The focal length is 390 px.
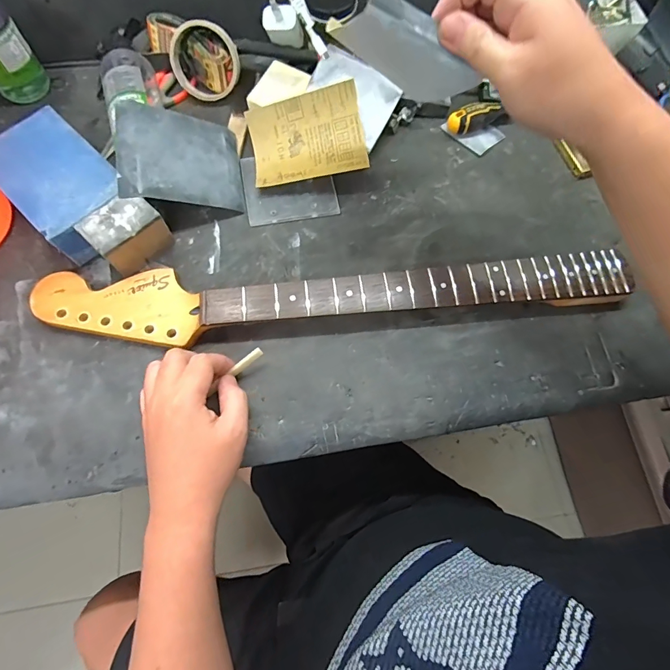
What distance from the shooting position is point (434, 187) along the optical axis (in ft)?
1.632

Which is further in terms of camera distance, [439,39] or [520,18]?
[439,39]

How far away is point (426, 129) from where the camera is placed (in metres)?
0.532

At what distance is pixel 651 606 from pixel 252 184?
1.668 ft

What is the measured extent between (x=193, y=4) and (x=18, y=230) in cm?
36.3

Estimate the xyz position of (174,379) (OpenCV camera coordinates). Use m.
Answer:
(-0.141, 0.039, 0.340)

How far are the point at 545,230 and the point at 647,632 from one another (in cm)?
42.4

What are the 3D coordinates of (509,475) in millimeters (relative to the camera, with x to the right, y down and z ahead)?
(501, 405, 1107)

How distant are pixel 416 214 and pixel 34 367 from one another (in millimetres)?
464

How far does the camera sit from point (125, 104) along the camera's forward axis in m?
0.424

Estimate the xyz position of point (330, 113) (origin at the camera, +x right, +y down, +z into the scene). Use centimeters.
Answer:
(-0.6, -27.4, 47.7)

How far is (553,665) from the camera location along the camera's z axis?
8.36 inches

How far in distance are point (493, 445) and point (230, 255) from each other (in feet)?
3.232

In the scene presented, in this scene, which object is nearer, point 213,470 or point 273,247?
point 213,470

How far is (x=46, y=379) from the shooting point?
0.399 m

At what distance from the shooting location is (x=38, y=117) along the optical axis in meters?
0.443

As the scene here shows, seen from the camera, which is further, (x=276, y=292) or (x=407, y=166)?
(x=407, y=166)

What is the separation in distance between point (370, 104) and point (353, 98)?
27mm

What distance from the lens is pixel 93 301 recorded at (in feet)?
1.356

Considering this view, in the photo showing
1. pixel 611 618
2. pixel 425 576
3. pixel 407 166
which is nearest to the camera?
pixel 611 618

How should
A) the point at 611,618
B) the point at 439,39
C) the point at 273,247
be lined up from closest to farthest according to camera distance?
1. the point at 611,618
2. the point at 439,39
3. the point at 273,247

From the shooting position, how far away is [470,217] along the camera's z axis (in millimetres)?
482

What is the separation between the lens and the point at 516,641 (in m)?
0.233
